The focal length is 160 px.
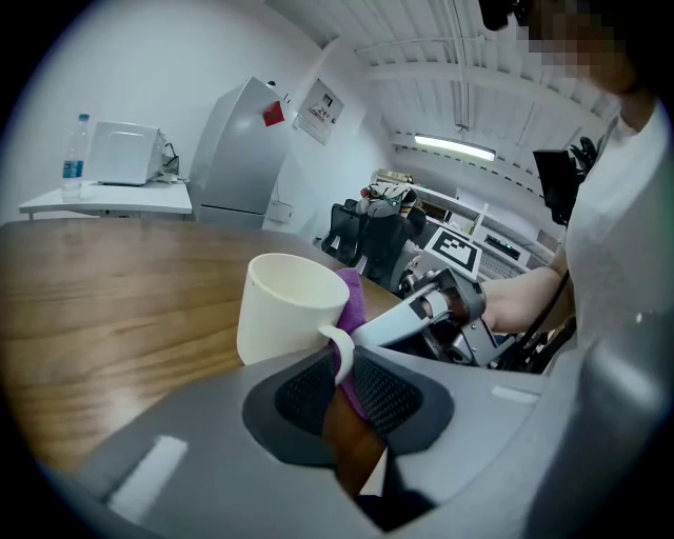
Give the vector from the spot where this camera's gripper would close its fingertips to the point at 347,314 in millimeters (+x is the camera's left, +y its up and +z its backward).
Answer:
(0, 7, -43)

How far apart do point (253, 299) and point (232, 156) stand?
1.13 meters

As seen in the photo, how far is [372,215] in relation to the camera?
1003mm

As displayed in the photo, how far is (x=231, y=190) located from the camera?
86.7 centimetres

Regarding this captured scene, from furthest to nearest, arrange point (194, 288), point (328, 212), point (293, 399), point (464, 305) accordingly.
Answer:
point (328, 212) > point (194, 288) > point (464, 305) > point (293, 399)

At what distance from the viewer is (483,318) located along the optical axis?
142mm

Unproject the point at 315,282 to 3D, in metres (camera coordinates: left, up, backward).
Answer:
(0.022, -0.014, -0.148)

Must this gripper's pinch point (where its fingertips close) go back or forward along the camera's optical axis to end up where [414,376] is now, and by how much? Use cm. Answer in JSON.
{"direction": "back", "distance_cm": 5.0}

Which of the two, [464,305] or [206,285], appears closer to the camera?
[464,305]

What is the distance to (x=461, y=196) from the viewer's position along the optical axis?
2634 mm

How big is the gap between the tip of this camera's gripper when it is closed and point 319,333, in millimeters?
23

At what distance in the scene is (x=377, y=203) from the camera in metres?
1.00

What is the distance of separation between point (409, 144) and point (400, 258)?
2.96m

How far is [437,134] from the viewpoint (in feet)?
6.75

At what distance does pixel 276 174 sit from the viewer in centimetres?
109.2

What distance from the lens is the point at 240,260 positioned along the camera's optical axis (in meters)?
0.29

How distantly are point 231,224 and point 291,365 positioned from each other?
49.18 inches

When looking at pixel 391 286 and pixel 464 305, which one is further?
pixel 391 286

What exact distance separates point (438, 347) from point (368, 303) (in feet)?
0.61

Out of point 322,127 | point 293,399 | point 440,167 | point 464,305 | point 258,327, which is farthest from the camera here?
point 440,167

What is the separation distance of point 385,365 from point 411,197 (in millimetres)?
1212

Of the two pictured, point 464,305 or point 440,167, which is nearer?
point 464,305

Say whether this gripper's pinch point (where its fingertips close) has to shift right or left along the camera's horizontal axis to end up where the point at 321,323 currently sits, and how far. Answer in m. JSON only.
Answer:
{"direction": "left", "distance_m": 0.020}

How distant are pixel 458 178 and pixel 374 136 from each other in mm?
1892

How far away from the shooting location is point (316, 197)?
1970 millimetres

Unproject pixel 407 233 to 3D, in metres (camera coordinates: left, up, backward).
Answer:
(-0.500, 0.257, -1.106)

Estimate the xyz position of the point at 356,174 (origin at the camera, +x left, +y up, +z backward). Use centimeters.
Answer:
(-27.9, 152.3, -235.0)
